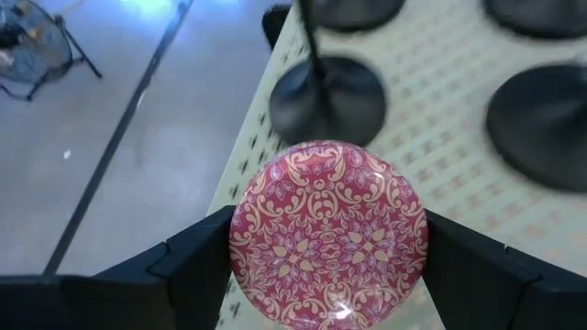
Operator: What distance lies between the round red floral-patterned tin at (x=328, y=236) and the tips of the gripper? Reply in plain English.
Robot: 2.3 cm from the fingertips.
